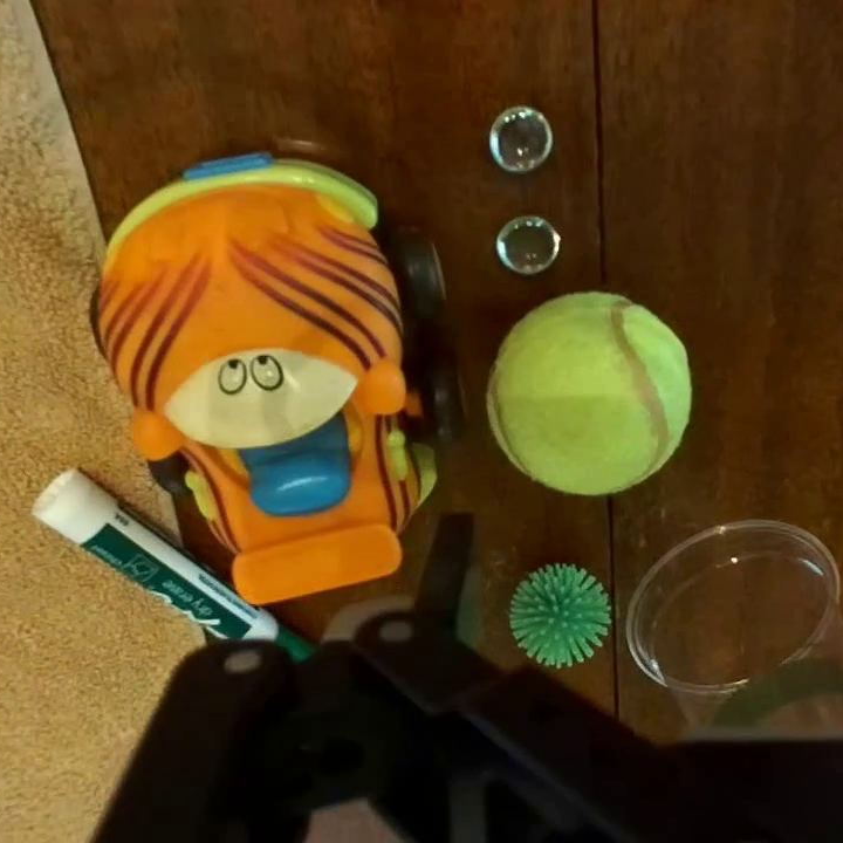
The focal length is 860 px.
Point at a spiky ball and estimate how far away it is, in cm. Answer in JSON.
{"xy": [561, 616], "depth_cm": 32.0}
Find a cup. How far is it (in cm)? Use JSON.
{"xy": [793, 686], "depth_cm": 29.5}
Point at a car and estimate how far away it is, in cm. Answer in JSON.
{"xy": [252, 282], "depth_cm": 21.1}
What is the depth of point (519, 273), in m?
0.28
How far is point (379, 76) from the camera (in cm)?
24.3
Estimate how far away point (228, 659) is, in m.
0.11
